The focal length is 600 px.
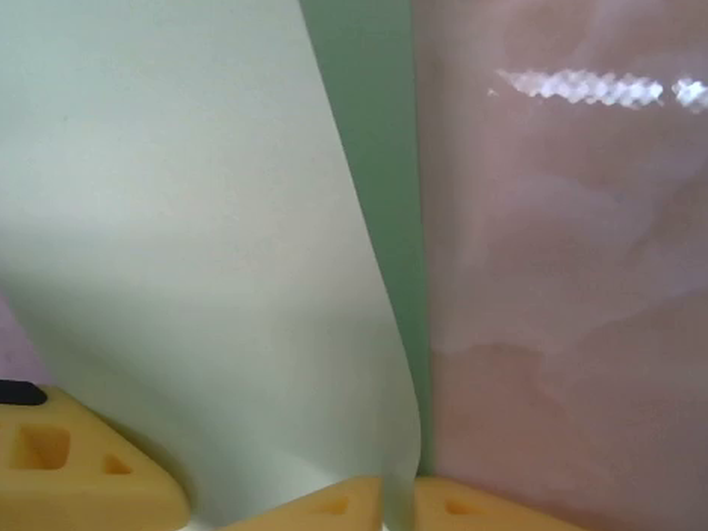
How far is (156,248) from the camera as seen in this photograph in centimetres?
10.1

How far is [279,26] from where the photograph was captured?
2.87 inches

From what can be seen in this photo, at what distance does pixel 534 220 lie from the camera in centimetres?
6.6

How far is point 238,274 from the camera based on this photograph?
0.302ft

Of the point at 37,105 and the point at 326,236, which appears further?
the point at 37,105

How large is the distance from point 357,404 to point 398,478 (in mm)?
13

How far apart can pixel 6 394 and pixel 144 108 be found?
0.07 metres

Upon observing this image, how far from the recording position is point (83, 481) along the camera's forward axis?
0.11m

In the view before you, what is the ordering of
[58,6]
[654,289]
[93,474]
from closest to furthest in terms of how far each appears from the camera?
[654,289] < [58,6] < [93,474]

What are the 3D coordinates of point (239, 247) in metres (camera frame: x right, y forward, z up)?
(-0.017, 0.090, 0.003)

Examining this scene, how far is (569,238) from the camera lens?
2.54 inches

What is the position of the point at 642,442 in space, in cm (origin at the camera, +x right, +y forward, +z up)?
(3.3, 6.6, -2.1)

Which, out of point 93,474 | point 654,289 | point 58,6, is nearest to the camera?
point 654,289

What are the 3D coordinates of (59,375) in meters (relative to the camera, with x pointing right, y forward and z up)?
(-0.066, 0.138, -0.025)

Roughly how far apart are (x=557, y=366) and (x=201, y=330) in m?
0.06

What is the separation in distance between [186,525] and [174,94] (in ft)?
0.29

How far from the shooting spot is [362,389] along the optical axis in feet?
0.28

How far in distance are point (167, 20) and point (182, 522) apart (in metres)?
0.10

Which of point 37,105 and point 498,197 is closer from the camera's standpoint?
point 498,197

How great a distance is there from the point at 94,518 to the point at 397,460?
0.07m

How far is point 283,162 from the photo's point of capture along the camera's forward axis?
8.0cm

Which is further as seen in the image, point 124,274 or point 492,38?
point 124,274

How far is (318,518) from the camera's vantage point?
0.244 ft
